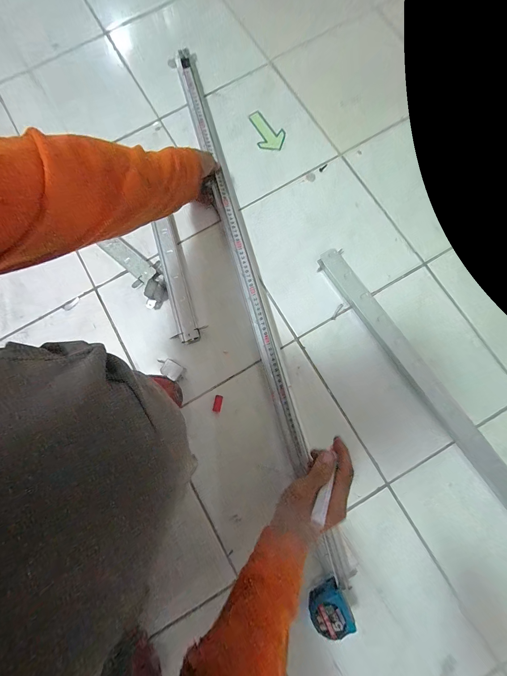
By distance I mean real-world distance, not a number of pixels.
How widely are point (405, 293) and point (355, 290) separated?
0.104m

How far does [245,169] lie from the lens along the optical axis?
1.891 feet

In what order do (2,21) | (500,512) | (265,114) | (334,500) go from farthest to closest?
(2,21) > (265,114) > (500,512) > (334,500)

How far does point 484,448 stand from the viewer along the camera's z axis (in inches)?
17.23

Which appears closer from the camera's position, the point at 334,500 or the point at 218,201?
the point at 334,500

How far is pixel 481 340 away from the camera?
48.9 centimetres

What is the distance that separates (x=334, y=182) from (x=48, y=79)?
854mm

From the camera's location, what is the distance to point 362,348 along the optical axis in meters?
0.479

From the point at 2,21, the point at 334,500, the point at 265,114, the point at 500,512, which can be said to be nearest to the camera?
the point at 334,500

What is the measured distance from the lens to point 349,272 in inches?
19.49

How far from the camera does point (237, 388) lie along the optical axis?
482 mm

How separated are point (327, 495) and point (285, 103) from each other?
0.751 m

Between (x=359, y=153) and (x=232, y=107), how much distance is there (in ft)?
1.014

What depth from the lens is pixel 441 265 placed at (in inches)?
20.14

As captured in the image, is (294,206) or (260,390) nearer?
(260,390)

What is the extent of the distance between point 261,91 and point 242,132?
0.309 ft

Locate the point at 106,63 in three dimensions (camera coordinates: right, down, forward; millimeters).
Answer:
(-458, -852, 792)

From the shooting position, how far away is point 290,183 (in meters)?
0.556

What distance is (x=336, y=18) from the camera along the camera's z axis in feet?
2.016

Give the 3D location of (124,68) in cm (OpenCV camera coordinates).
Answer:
(-42.1, -88.2, 83.5)

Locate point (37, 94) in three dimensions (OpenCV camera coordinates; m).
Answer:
(-0.617, -0.697, 0.728)

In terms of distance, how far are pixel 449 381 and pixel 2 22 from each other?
4.591 ft
